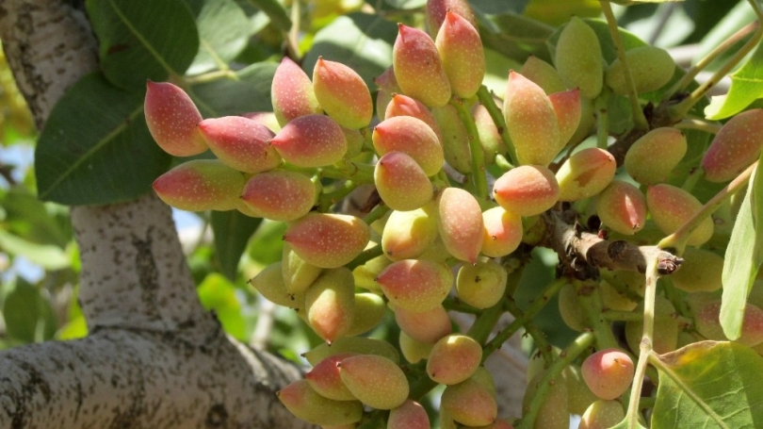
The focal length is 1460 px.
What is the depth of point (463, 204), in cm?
32.8
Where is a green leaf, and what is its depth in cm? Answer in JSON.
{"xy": [97, 146], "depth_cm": 44.6}
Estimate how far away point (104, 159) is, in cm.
44.4
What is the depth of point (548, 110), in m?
0.344
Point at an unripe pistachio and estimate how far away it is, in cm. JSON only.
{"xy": [352, 348], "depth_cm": 34.7}
